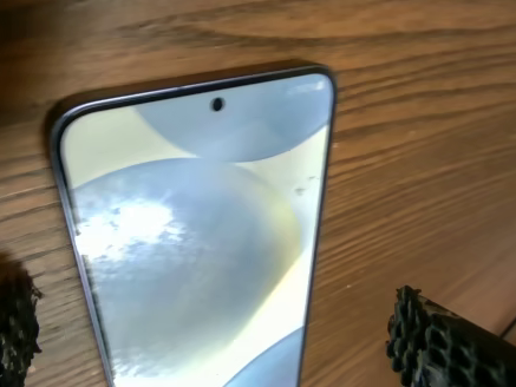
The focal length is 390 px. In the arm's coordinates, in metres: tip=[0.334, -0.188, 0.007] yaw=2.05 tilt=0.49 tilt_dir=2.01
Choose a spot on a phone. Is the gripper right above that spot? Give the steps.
Phone: at (189, 161)
Where the gripper would land: (180, 264)
Offset right in the image ≈ 0.004 m
Offset up in the image ≈ 0.032 m
Image right, in the arm's axes = (cos(yaw), sin(yaw)) = (cos(2.05), sin(2.05)) = (-0.461, 0.887)
Image up, in the arm's axes = (-sin(yaw), cos(yaw)) = (-0.887, -0.461)
Move = offset right × image right + offset up × image up = 0.004 × (-0.461, 0.887) + 0.032 × (-0.887, -0.461) = (-0.030, -0.011) m
New position = tip + move = (0.334, -0.188) + (-0.030, -0.011) = (0.304, -0.199) m
Length of the move = √((-0.030)² + (-0.011)²) = 0.032 m
Lined up (within 0.02 m)? 0.032 ≥ 0.02, so no
